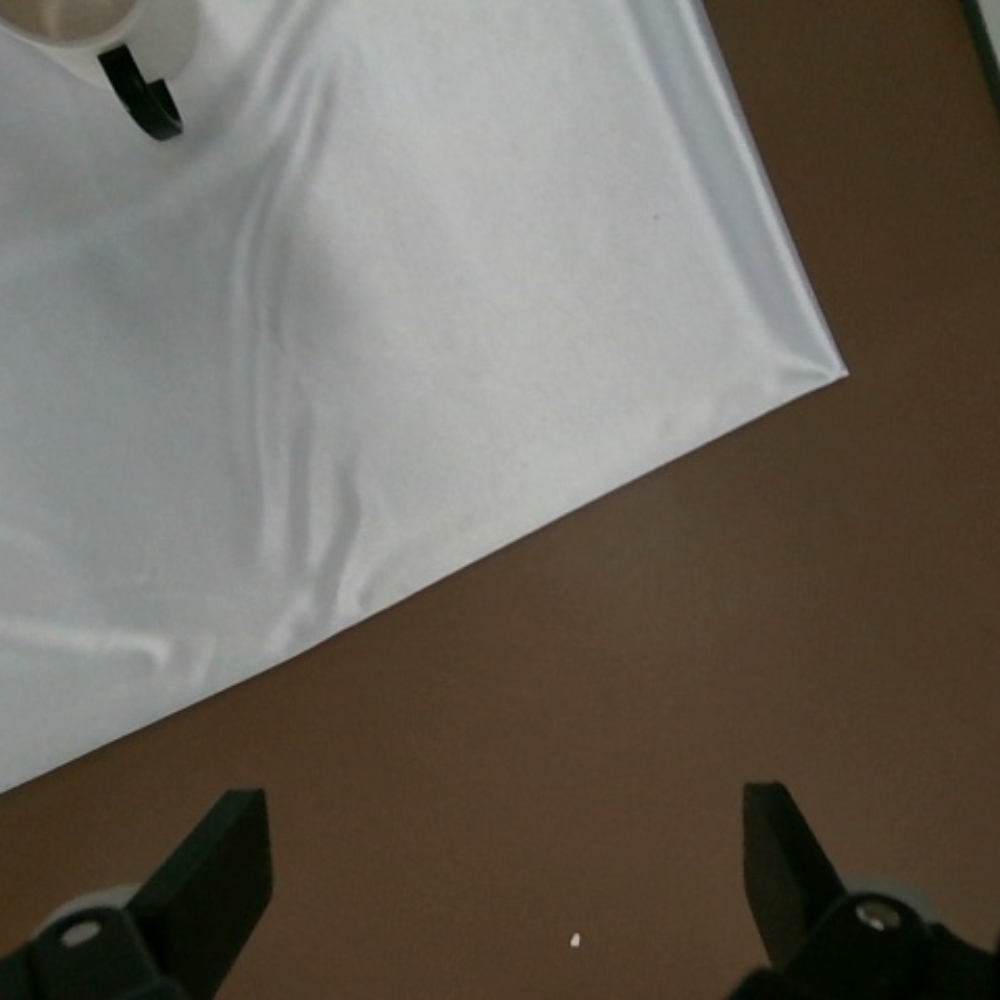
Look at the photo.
Q1. How far in front of the end effector tip, along its axis, is the mug seen at (x=101, y=53)? I need it in millimetres.
A1. 264

Q2. Left or right of the gripper: the cloth seen at (x=457, y=265)?
A2. left

Q3. Say the move that gets the fingers lined up with the mug seen at (x=101, y=53). I need it in millimetres. Count right and up as positive.
A3. (-214, 254)

Q4. Distance from the jaw tips to the cloth seen at (x=457, y=265) along the approach axis? I need it in millimetres.
A4. 369

